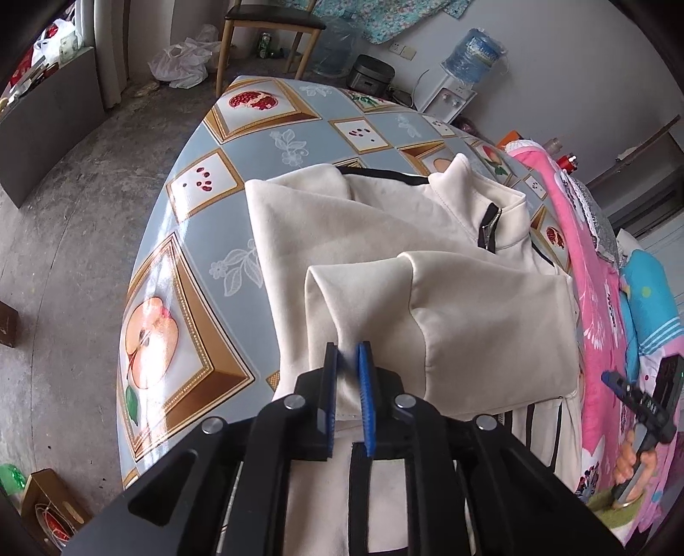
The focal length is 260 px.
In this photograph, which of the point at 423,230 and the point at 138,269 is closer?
the point at 138,269

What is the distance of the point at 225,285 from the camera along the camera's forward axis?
173mm

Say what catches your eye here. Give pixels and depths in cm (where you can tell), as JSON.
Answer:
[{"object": "water dispenser", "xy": [465, 72]}, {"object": "wooden chair", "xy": [269, 25]}, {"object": "cream sleeve", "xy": [427, 308], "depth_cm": 16.8}, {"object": "cardboard box", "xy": [46, 509]}, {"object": "cream zip-neck jacket", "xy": [342, 223], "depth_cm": 20.3}, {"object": "fruit-patterned table", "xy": [192, 239], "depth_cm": 17.7}]

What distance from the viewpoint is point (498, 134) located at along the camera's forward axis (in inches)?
63.32

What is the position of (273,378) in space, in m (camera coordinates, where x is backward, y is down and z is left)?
(-0.164, 0.060, 0.046)

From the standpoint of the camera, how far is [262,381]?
0.528ft

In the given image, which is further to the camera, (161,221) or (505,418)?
(505,418)

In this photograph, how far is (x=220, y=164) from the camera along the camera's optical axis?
0.677 feet

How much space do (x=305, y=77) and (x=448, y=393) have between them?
61.34 inches

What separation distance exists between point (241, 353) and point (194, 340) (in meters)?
0.03

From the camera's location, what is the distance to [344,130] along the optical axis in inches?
11.14

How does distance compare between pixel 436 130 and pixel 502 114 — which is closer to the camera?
pixel 436 130

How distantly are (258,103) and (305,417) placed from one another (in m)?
0.33

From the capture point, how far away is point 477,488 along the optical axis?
4.9 cm

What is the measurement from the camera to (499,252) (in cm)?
30.1

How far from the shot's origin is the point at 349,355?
0.12 metres

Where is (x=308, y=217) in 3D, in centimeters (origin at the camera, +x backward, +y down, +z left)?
(-19.2, -5.3, 2.6)

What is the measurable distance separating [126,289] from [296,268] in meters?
0.62
